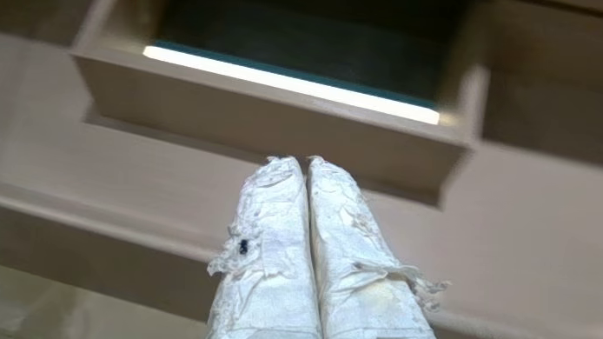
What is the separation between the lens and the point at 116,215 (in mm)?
578

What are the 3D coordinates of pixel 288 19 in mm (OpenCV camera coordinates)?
(-19, -195, 752)

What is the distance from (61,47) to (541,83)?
576 millimetres

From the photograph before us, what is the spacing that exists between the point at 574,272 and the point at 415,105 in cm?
25.8

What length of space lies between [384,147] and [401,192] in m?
0.08

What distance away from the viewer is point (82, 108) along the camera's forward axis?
0.63 metres

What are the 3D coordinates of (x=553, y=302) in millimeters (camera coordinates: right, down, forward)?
(254, 135, 581)

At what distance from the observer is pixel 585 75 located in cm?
67.3

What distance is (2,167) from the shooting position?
0.59 metres

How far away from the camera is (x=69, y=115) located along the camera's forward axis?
2.057 ft

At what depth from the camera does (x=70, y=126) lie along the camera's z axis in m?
0.62

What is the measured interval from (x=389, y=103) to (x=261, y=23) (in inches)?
7.77

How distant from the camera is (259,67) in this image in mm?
717

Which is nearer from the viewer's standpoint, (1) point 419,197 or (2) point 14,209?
(2) point 14,209

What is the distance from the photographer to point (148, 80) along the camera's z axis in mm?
548

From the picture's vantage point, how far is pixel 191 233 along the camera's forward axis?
0.58 m

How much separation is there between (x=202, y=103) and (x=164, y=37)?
20.9cm

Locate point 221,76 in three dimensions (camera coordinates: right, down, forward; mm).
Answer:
(-76, -88, 540)

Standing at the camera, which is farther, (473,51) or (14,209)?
(473,51)
